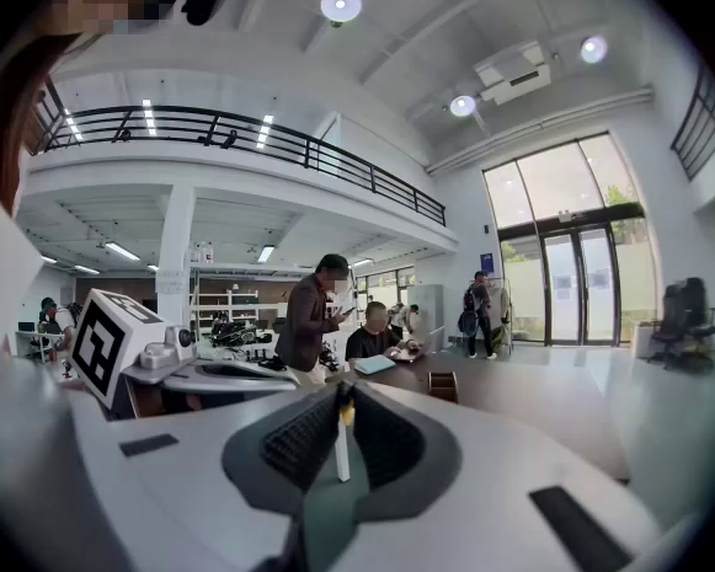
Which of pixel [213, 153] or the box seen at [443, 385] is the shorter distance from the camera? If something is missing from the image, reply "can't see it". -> Looks like the box seen at [443, 385].
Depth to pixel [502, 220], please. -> I'd estimate 3.61 m.
